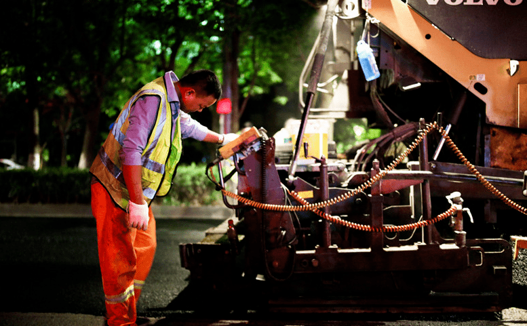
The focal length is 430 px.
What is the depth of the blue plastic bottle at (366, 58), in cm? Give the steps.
Edges: (360, 39), (373, 79)
Physical span ≈ 39.4 cm
Span in the image = √((373 - 360)² + (79 - 39)²) = 42 px
Depth = focal length · physical span / span in the image = 430 · 39.4 / 42 = 403.4 cm
